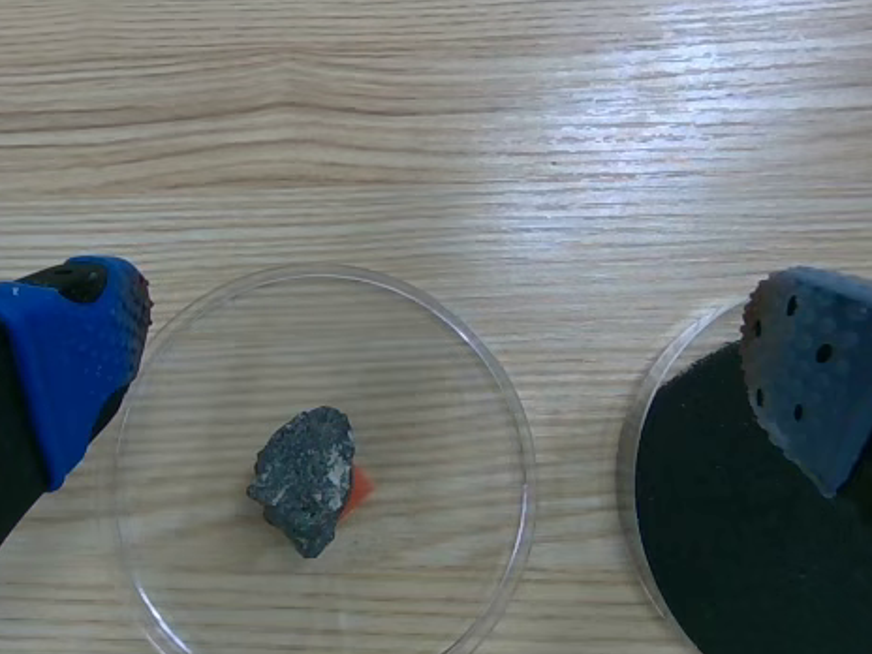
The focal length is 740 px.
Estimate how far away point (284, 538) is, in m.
0.161
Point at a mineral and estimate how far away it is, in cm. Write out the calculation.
Pixel: (303, 482)
Edges: (282, 532), (329, 407)
Apparent size = sqrt((329 - 282)^2 + (532 - 407)^2) = 134 px
Physical size ≈ 2.7 cm
Distance = focal length * physical size / apparent size = 740 * 2.7 / 134 = 14.9 cm
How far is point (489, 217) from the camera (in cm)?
17.0
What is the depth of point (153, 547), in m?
0.161
